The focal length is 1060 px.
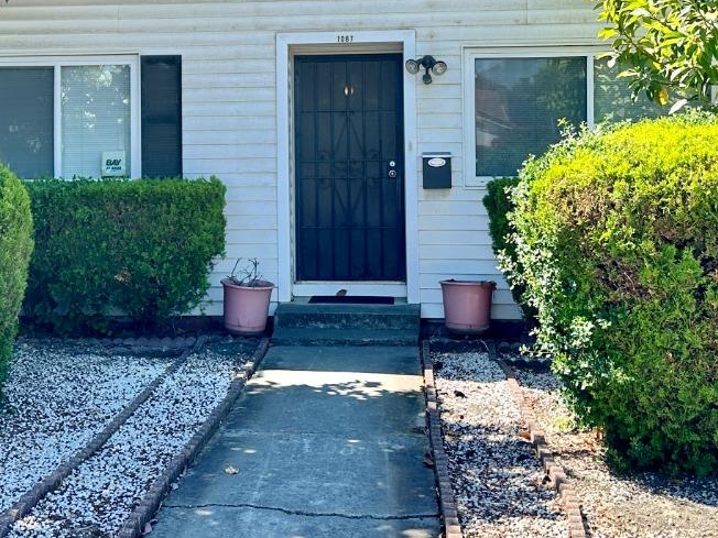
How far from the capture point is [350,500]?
15.7 feet

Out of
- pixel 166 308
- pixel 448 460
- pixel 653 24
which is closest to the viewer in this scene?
pixel 448 460

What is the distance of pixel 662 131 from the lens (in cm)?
522

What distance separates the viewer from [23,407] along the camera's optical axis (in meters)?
6.18

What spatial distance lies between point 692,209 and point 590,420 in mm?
1113

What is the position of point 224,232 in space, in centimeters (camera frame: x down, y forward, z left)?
(-30, 865, 111)

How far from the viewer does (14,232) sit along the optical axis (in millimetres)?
5556

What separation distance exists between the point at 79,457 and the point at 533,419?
8.05 feet

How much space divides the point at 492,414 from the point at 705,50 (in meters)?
2.41

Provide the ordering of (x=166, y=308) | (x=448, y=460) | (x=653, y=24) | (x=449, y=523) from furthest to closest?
(x=166, y=308) → (x=653, y=24) → (x=448, y=460) → (x=449, y=523)

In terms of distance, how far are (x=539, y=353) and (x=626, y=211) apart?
4.36ft

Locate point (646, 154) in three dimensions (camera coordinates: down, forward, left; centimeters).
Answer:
(-52, 482, -127)

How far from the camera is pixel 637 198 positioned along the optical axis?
467 cm

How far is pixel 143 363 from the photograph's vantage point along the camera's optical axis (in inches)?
298

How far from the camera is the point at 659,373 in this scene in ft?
15.5

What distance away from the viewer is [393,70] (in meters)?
9.01

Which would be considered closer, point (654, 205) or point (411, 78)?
point (654, 205)

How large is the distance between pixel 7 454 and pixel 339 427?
70.7 inches

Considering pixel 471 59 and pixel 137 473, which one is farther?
pixel 471 59

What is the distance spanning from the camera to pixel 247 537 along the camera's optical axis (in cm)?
426

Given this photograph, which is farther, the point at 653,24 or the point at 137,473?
the point at 653,24

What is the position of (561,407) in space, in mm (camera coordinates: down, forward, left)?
(774, 6320, -1138)

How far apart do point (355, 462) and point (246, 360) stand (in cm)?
249
